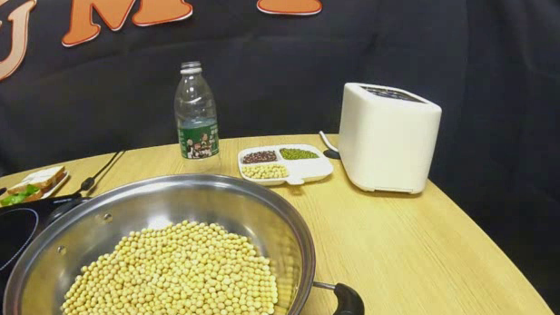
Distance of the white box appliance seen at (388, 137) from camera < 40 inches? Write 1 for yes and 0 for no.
1
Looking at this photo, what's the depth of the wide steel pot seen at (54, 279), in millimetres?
201 millimetres
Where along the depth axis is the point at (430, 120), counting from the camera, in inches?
14.3 inches
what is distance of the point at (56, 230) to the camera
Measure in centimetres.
22.8 centimetres
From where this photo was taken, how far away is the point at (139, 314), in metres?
0.188 metres
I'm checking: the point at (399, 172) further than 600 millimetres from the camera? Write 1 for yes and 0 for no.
0
